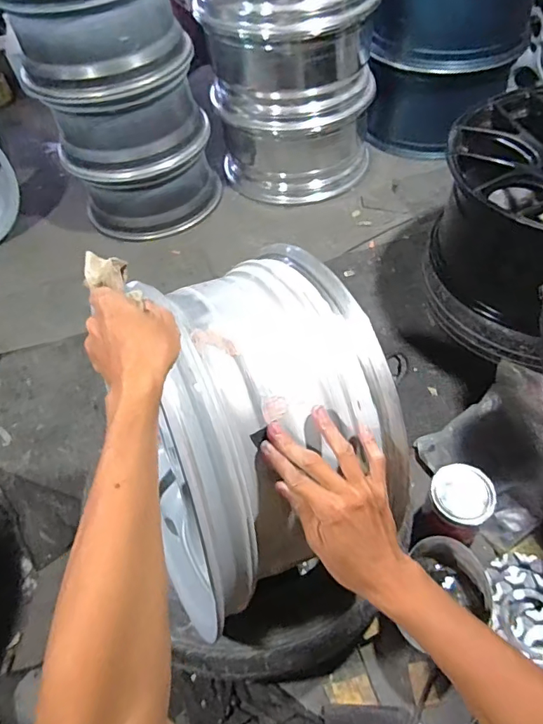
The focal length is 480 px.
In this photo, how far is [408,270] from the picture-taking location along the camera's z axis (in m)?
1.250

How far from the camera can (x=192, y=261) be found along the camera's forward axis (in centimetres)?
137.2

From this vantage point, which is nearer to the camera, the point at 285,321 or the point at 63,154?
the point at 285,321

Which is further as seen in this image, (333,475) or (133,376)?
(333,475)

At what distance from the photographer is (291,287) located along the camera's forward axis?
22.20 inches

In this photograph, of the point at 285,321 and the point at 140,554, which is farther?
the point at 285,321

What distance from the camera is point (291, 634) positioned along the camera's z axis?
0.654 meters

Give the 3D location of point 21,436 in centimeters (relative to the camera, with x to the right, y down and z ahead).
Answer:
(-55.1, 16.5, 109.0)

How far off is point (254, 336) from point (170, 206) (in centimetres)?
109.4

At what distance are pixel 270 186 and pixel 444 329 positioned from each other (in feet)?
2.540

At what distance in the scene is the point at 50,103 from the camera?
1235 mm

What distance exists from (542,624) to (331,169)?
1302 millimetres

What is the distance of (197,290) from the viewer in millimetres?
593

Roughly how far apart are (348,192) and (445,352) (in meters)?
0.663

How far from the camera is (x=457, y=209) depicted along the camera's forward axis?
3.216 ft

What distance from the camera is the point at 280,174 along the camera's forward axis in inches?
60.27

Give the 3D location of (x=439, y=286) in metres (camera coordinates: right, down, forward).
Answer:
(0.371, -0.166, 1.053)

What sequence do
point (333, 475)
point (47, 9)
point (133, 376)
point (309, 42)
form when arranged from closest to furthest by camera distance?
point (133, 376) → point (333, 475) → point (47, 9) → point (309, 42)

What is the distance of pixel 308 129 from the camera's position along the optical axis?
1.423 meters

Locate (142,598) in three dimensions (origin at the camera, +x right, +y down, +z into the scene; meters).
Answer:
(-0.085, 0.156, 0.319)

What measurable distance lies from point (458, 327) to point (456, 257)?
14.9 centimetres

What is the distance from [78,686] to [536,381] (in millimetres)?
886

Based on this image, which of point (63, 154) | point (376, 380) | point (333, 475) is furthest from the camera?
point (63, 154)
